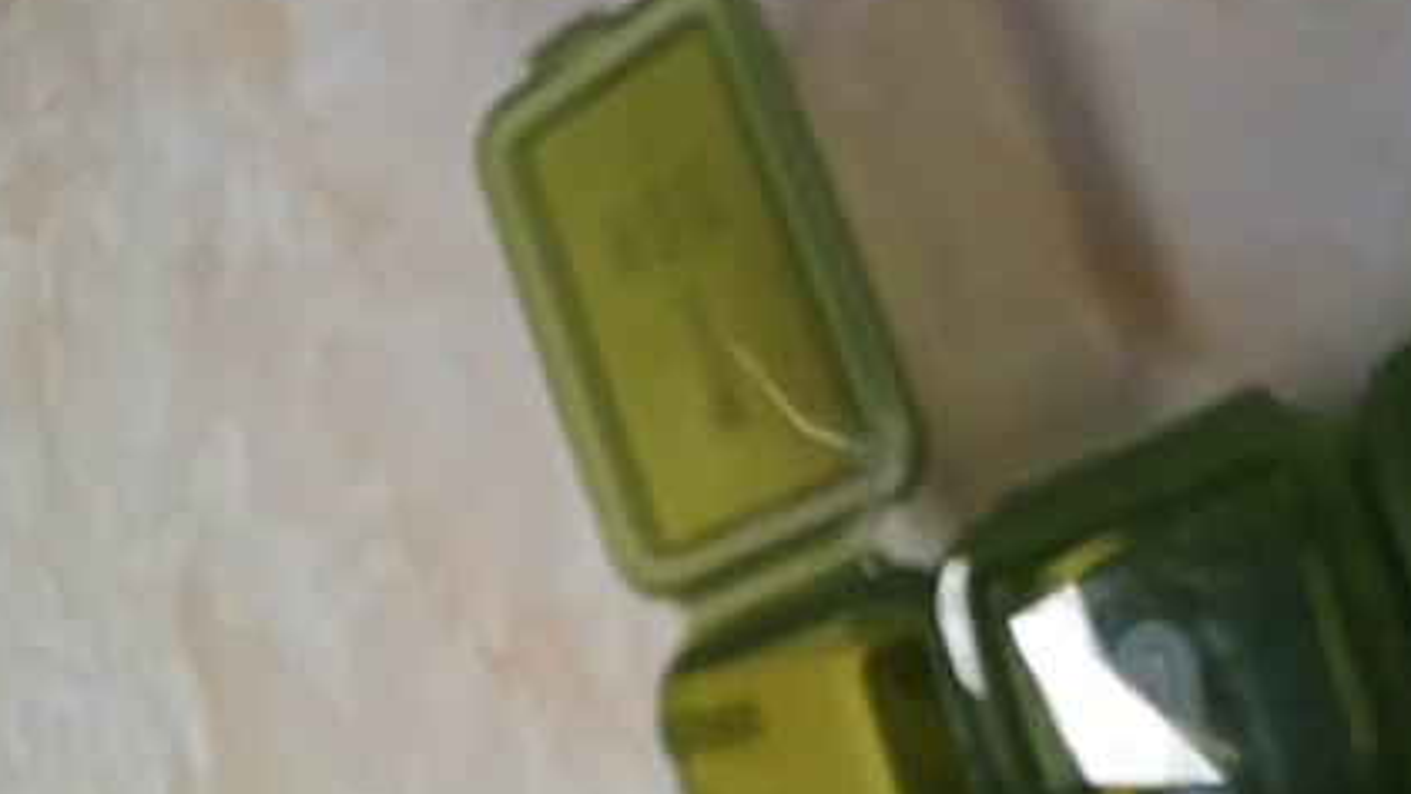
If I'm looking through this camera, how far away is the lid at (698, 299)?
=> 12.0 cm
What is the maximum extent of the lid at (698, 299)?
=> 4.1 cm
